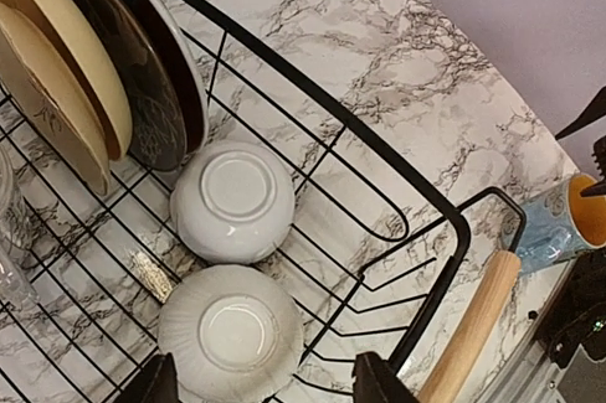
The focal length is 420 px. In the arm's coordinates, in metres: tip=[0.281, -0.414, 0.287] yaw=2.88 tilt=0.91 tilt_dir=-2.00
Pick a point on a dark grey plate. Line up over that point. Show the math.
Dark grey plate: pixel (135, 67)
Spot straight below the gripper: (210, 361)
Gap right in the picture ≈ -0.061 m
Gap up in the picture ≈ 0.180 m
Picture right, in the arm's axes = (cos(yaw), sin(yaw)) = (cos(2.88), sin(2.88)) = (-0.966, 0.259)
Picture up, in the arm's axes = (-sin(yaw), cos(yaw)) = (-0.259, -0.966)
Move = gap right · picture right + gap up · picture up = -0.061 · (-0.966, 0.259) + 0.180 · (-0.259, -0.966) = (0.012, -0.190) m
Goal = tip + move = (0.281, -0.414) + (0.012, -0.190) = (0.293, -0.604) m
Distance to move = √(0.012² + (-0.190)²) = 0.190 m
Lined up before the move (within 0.02 m)? 0.190 ≥ 0.02, so no
